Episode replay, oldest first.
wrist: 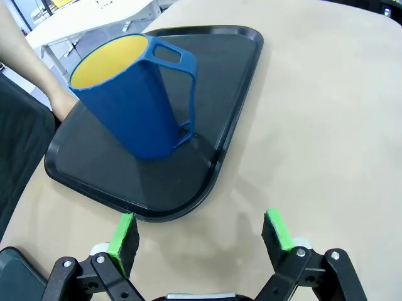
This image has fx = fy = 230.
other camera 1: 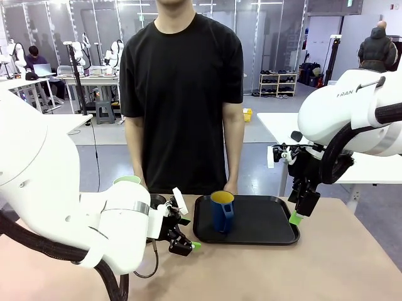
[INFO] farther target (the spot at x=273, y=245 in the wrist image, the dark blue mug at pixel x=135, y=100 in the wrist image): the dark blue mug at pixel x=135, y=100 in the wrist image
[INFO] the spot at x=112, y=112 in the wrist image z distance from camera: 6.8in
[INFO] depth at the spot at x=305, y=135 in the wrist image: 8.9in
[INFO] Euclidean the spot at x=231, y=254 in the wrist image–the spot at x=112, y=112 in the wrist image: 6.1in
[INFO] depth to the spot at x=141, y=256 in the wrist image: 7.7in
